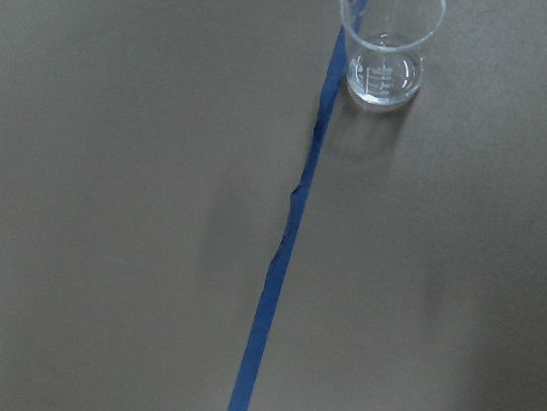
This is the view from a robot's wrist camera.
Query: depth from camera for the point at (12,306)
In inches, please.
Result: 11.0 inches
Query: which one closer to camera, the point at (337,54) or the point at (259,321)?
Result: the point at (259,321)
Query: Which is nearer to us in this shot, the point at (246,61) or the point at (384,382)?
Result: the point at (384,382)
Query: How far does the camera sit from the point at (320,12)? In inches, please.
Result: 11.9 inches
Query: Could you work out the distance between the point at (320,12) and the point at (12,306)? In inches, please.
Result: 10.3 inches
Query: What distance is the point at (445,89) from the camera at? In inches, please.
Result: 10.7 inches
